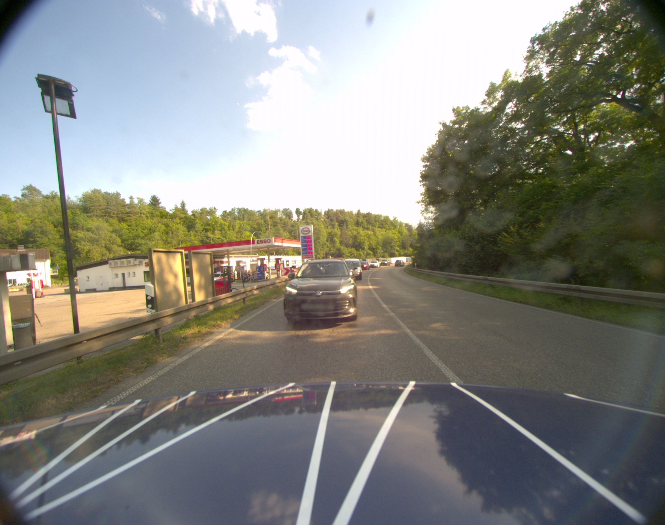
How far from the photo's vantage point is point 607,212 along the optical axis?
7.89m

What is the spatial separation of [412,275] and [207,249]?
26.3 meters

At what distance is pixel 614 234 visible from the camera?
6.60m

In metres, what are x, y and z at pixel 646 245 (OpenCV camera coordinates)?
(8.89, -0.56, 6.64)

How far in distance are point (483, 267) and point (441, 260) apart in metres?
4.82

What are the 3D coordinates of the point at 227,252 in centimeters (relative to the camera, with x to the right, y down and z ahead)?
(-1644, -194, 3623)

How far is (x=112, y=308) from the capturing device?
49.9ft

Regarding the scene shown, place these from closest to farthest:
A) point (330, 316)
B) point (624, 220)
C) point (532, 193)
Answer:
point (330, 316), point (624, 220), point (532, 193)

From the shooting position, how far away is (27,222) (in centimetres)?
6874

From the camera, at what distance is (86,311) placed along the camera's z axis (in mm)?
14753

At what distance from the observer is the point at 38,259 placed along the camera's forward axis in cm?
5312

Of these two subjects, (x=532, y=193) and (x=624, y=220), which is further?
(x=532, y=193)

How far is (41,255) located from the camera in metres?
54.0

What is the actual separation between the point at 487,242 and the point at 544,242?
11.6 feet

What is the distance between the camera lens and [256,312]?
8.07 metres

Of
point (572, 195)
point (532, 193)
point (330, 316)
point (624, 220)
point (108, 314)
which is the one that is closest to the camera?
point (330, 316)

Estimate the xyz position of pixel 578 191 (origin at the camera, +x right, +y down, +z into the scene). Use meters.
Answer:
(14.51, -4.33, 13.82)

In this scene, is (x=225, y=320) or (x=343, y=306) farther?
(x=225, y=320)

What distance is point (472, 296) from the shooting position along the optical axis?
1020 cm

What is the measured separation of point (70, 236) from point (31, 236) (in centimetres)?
763

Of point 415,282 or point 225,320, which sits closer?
point 225,320

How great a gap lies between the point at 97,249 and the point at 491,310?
3418 inches

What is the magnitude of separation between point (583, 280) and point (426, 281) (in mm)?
9702
